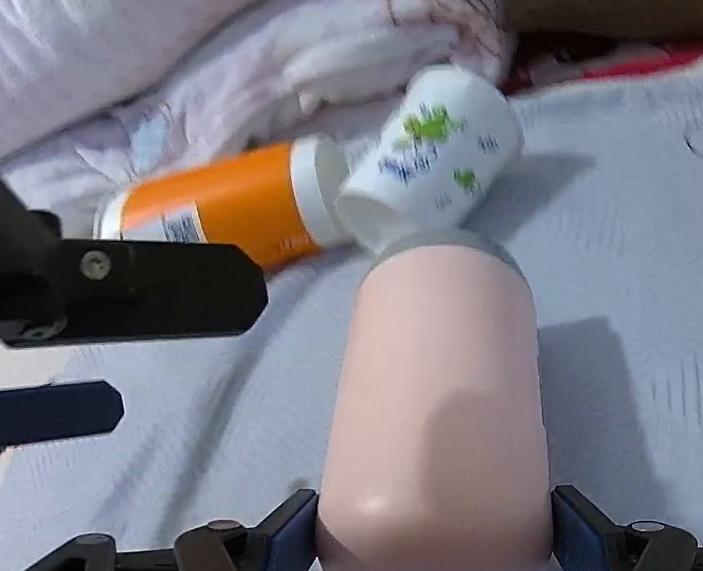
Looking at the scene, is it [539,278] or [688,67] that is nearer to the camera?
[539,278]

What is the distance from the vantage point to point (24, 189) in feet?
1.729

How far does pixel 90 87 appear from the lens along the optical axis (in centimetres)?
46.6

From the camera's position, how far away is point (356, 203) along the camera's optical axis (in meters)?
0.280

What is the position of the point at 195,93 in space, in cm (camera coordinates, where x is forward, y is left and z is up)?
(44.5, 12.4, 15.2)

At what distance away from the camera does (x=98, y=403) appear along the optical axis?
6.88 inches

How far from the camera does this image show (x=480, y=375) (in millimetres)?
130

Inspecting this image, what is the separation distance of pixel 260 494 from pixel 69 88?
40.3 centimetres

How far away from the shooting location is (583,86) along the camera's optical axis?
361mm

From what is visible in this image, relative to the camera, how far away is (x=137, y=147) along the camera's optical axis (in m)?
0.492

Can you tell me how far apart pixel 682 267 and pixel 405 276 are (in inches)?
5.26

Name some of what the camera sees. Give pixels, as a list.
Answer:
- grey lid [485,244]

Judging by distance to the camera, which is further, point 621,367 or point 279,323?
point 279,323

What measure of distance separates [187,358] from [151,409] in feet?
0.117

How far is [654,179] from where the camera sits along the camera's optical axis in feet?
0.873

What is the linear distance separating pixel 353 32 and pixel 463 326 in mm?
294

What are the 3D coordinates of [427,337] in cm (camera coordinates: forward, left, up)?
(13.9, -1.8, -1.2)

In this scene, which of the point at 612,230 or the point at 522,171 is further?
the point at 522,171
